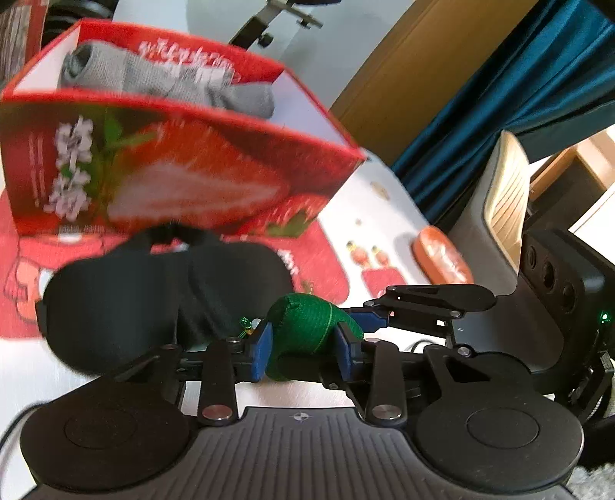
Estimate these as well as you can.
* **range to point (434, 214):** 78.1 centimetres
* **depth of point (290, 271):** 28.2 centimetres
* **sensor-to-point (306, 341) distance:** 15.6 centimetres
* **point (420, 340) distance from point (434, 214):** 55.3 centimetres
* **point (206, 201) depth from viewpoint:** 22.7 centimetres
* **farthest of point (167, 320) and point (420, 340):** point (420, 340)
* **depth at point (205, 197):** 22.2 centimetres
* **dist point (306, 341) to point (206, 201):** 14.4 centimetres
